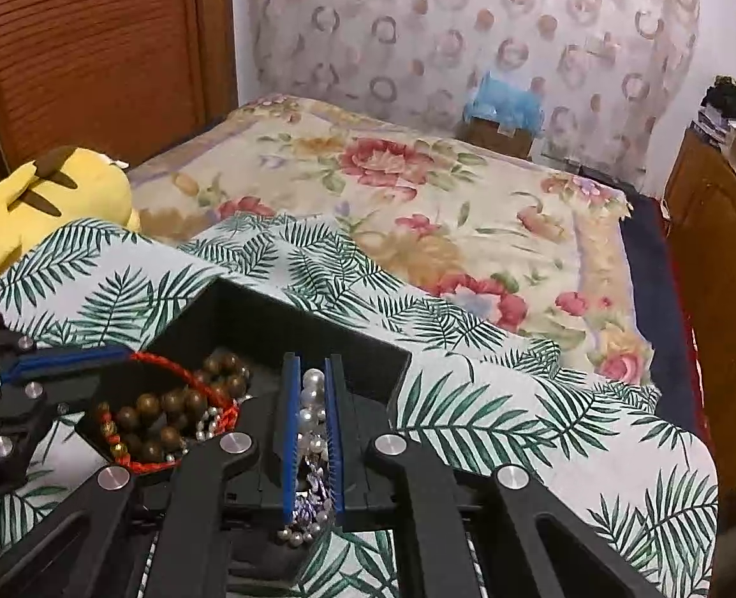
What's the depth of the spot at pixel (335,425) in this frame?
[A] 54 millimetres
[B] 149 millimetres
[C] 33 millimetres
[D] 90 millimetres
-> D
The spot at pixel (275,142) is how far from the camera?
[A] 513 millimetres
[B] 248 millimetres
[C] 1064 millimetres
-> C
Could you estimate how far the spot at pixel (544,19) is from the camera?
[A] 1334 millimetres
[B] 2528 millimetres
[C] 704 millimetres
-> A
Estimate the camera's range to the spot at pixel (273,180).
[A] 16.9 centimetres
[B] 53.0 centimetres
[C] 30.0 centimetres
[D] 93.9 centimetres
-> D
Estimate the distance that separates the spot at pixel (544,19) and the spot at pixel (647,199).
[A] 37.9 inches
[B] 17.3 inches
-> A
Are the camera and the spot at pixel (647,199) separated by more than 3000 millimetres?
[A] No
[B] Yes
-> A
